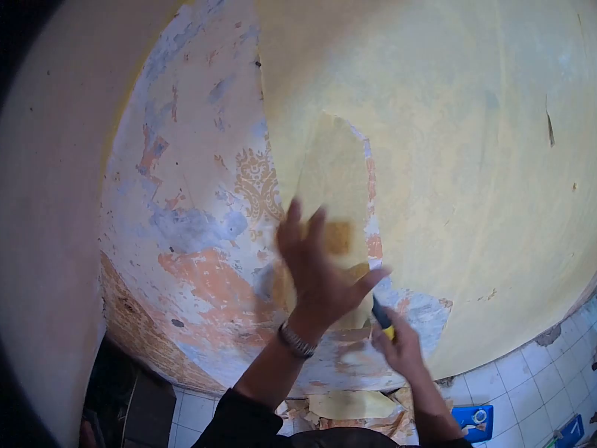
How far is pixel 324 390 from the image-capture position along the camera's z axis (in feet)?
3.419

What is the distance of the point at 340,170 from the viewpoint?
0.320 meters

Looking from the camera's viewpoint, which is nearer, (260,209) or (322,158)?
(322,158)

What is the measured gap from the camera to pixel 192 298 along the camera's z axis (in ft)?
1.948

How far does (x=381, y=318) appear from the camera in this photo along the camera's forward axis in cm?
36.3

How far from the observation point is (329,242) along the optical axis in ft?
1.161

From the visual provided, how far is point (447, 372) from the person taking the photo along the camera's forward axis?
36.32 inches

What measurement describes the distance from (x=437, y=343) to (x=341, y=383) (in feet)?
1.783

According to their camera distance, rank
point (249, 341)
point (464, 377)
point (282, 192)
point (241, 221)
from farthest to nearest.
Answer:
point (464, 377) → point (249, 341) → point (241, 221) → point (282, 192)

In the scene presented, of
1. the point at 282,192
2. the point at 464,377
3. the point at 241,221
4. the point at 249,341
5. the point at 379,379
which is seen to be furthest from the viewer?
the point at 464,377

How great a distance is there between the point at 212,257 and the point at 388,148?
1.399 ft

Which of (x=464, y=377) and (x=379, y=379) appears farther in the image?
(x=464, y=377)

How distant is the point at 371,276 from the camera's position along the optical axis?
26.3 cm

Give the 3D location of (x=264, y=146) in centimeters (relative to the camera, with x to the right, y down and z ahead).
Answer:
(-5.7, -12.5, 35.4)

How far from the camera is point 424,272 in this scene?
49.7 centimetres

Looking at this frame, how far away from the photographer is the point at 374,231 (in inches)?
17.17

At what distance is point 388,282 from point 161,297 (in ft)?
2.232

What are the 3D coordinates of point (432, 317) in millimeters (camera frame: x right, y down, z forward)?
(421, 307, 603)

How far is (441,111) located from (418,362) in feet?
1.432

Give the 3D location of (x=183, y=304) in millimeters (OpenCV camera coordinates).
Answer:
(-365, 243, 621)

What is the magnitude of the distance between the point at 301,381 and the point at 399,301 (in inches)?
29.37

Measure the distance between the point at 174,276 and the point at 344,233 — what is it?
1.562ft

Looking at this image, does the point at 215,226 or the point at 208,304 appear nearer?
the point at 215,226
